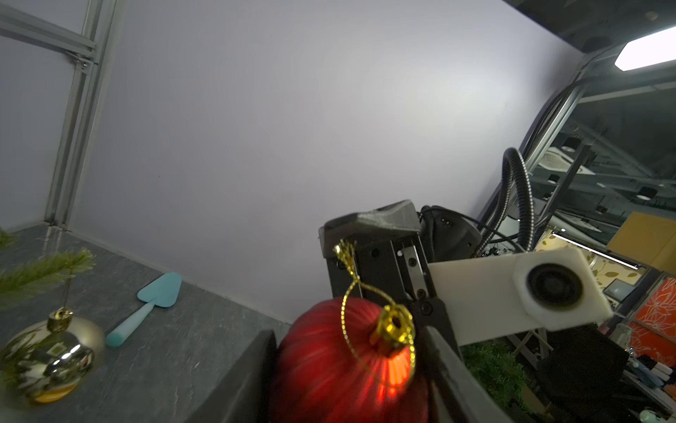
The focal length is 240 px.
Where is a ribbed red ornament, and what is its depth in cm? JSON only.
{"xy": [325, 388], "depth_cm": 6.4}
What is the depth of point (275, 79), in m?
0.568
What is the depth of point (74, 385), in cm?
18.0
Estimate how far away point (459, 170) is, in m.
0.639
